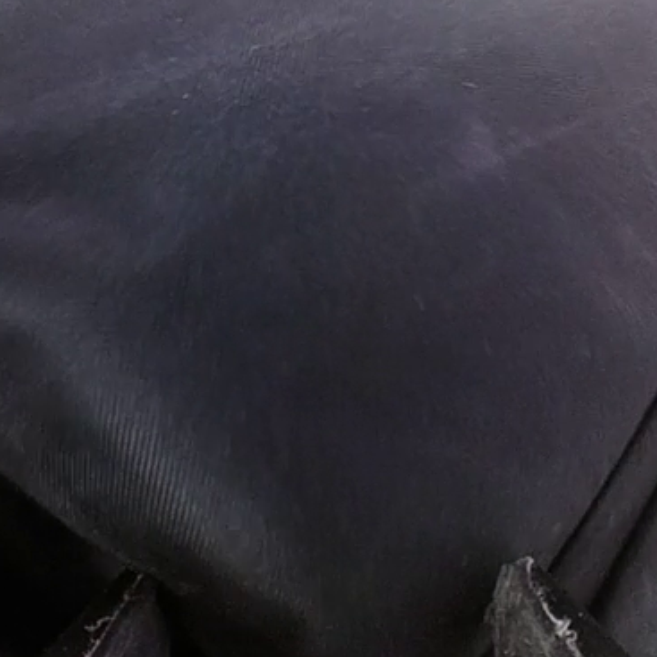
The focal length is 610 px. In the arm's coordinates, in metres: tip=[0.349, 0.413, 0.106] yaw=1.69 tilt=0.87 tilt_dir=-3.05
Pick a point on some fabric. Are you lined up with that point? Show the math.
Fabric: pixel (344, 224)
Spot straight below the gripper: (331, 592)
Offset right in the image ≈ 0.004 m
Offset up in the image ≈ 0.083 m
Image right, in the arm's axes = (cos(yaw), sin(yaw)) = (cos(1.69), sin(1.69)) = (-0.119, 0.993)
Image up, in the arm's axes = (-sin(yaw), cos(yaw)) = (-0.993, -0.119)
Move = offset right * image right + offset up * image up = 0.004 * (-0.119, 0.993) + 0.083 * (-0.993, -0.119) = (-0.083, -0.006) m
Goal = tip + move = (0.349, 0.413) + (-0.083, -0.006) = (0.266, 0.407) m
Length of the move = sqrt((-0.083)^2 + (-0.006)^2) = 0.083 m
Lined up (within 0.02 m)? 0.083 >= 0.02, so no
